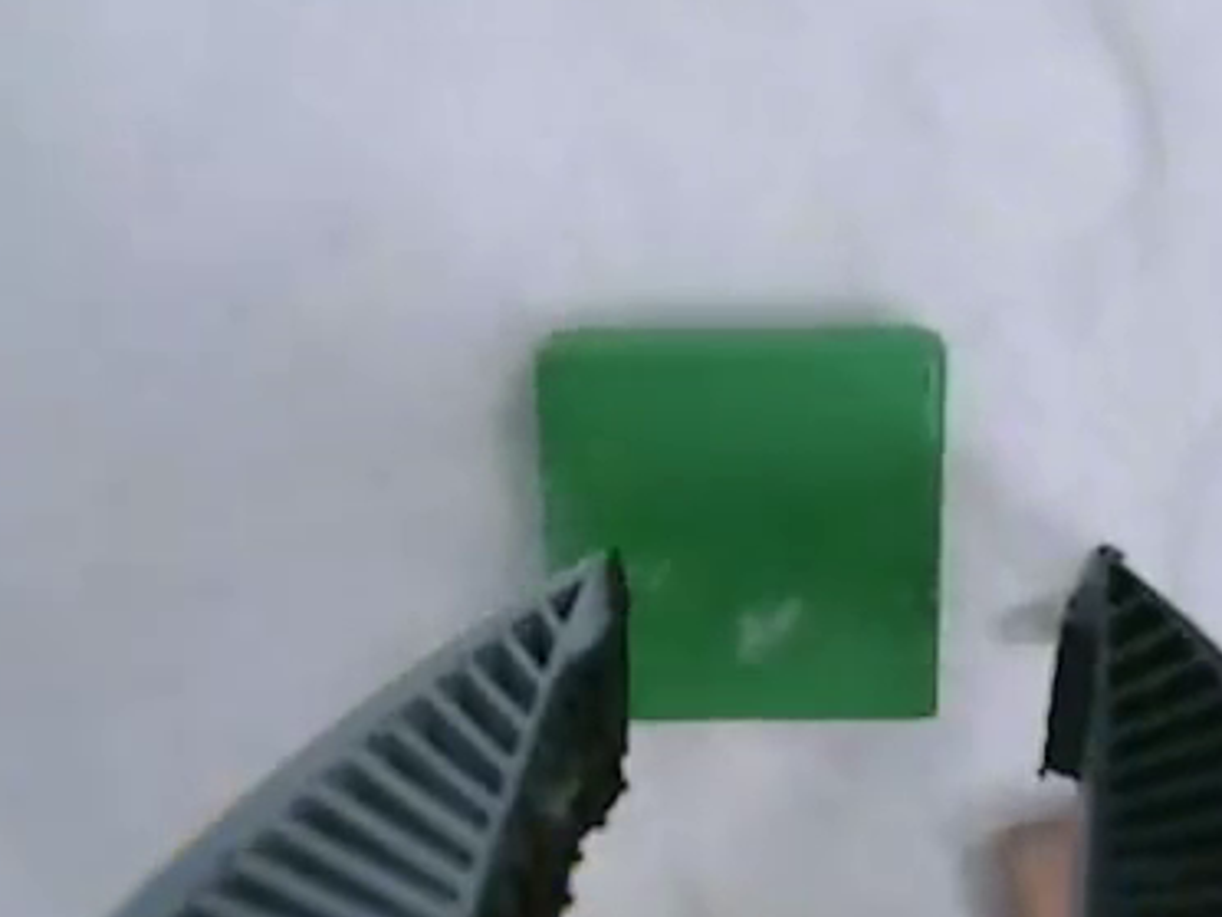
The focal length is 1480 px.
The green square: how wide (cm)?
3.7 centimeters
